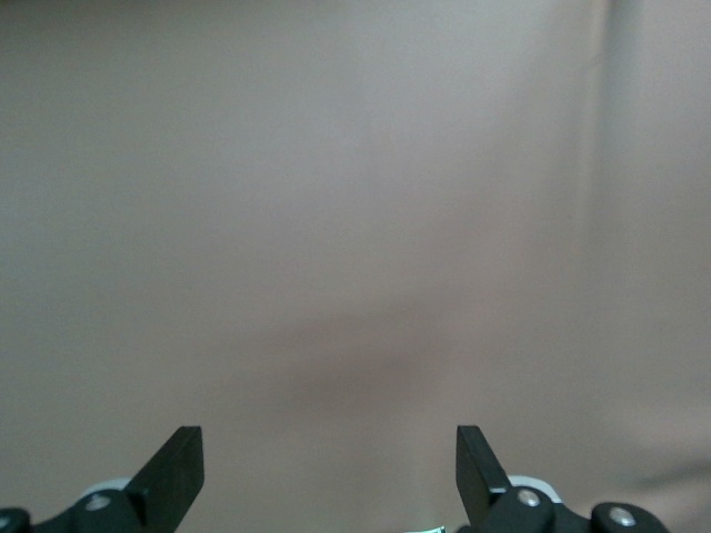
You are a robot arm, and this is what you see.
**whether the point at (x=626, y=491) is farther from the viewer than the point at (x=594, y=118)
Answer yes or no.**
Yes.

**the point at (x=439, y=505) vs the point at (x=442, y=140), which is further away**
The point at (x=439, y=505).

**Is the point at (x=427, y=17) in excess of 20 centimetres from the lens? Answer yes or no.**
Yes.

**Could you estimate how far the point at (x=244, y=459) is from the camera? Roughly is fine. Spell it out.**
Sixty-eight centimetres.

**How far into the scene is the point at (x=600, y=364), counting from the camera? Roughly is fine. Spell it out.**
Sixty-eight centimetres.

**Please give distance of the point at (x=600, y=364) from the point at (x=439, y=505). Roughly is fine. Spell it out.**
Thirty-five centimetres.

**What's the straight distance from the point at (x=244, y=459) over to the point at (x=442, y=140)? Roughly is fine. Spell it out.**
Fifty-seven centimetres.

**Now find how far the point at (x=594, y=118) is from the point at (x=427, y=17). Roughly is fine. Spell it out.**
Twenty-eight centimetres.

